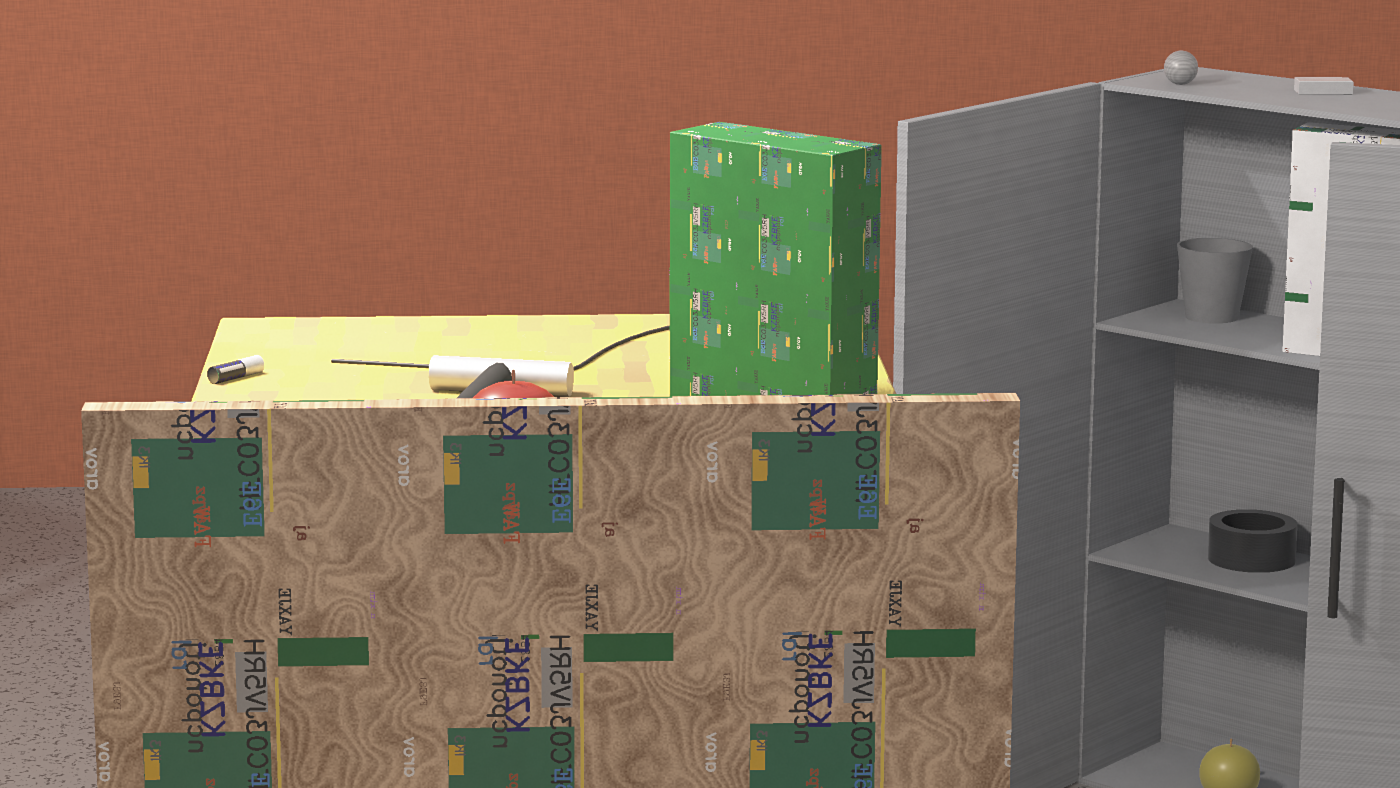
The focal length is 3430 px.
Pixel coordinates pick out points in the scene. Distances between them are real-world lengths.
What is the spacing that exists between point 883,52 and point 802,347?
2917 millimetres

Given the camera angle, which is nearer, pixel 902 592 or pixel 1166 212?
pixel 902 592

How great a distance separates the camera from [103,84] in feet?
17.58

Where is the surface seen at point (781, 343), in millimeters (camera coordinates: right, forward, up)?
(61, 2580, 38)

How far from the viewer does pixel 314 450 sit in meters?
2.08

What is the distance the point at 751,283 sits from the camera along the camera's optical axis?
258.7cm

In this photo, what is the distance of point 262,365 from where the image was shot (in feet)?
8.96

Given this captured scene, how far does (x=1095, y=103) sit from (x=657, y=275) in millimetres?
1580

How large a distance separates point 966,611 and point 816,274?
0.48m

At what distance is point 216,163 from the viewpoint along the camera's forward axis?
5.40 m

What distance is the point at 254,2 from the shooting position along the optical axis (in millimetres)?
5343

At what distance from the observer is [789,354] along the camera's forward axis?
2.58 m

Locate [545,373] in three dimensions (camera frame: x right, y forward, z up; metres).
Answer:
(-0.120, 2.657, 0.016)

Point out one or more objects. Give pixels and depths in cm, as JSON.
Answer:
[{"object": "battery", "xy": [235, 369], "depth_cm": 270.9}]

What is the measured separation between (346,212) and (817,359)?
2958 millimetres

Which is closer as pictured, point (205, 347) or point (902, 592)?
point (902, 592)

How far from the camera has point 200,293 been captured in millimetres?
5451

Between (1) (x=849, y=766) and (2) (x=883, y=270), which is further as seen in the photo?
(2) (x=883, y=270)
